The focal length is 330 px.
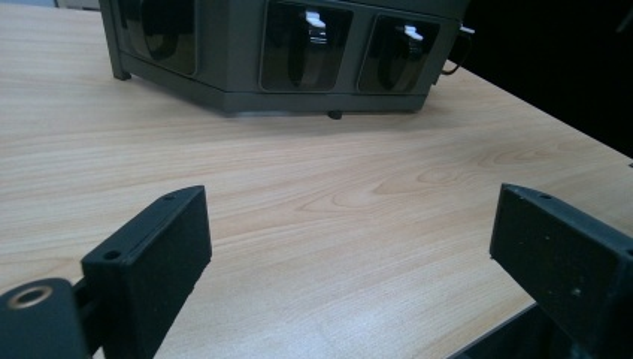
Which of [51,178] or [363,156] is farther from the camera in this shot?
[363,156]

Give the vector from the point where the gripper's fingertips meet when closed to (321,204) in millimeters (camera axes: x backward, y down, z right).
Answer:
(-153, 12, -6)

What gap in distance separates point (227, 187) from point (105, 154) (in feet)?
0.34

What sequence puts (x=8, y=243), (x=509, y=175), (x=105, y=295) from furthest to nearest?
(x=509, y=175) > (x=8, y=243) > (x=105, y=295)

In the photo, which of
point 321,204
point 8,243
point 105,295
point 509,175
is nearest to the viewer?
point 105,295

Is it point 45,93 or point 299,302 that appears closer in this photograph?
point 299,302

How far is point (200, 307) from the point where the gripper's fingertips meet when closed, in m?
0.12

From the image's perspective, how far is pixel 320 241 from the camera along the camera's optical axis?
0.769ft

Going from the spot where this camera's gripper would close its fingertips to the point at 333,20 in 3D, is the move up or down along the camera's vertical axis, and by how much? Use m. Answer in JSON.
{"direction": "up", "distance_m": 0.160}

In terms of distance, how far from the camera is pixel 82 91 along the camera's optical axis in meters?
0.32

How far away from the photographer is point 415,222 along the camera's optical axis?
27.5 cm

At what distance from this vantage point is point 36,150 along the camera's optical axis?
24.7 cm

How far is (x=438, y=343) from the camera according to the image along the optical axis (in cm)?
19.1

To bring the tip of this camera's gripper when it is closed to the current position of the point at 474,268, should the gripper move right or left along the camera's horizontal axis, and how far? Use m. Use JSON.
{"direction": "right", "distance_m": 0.110}

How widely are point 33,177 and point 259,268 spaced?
0.17 m

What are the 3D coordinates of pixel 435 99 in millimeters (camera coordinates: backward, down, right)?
(-521, -129, 190)

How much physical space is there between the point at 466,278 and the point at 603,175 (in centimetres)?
36.5

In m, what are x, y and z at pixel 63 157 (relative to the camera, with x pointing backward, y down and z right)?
(-0.246, -0.017, -0.194)

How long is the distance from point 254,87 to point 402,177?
173 millimetres

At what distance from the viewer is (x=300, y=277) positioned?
20.8 cm

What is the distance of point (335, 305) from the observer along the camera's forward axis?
0.20 metres

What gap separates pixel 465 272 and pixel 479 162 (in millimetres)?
199

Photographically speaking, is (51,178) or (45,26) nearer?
(51,178)

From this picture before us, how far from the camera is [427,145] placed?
15.50 inches

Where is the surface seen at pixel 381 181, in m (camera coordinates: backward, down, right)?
(-0.312, 0.002, 0.062)

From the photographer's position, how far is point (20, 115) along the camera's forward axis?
0.27 meters

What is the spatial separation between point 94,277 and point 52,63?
41.0cm
